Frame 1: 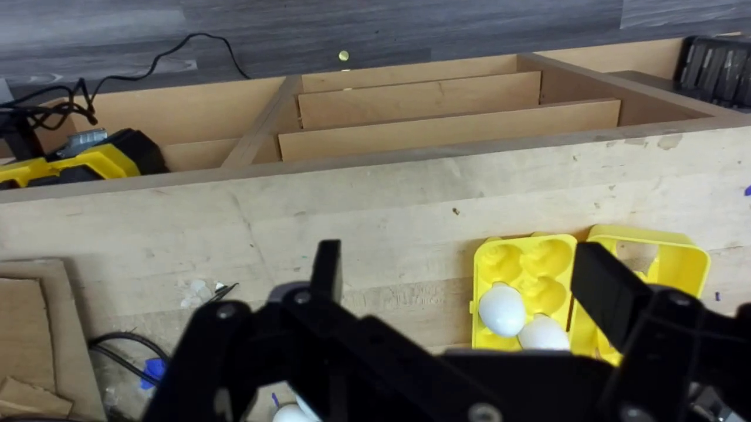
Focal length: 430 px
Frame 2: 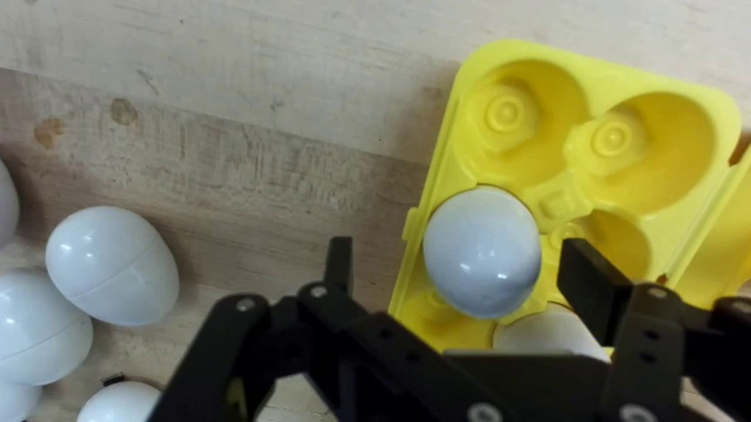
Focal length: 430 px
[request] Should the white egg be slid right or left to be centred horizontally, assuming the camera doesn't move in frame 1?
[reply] Left.
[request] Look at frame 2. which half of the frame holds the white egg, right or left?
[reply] Left.
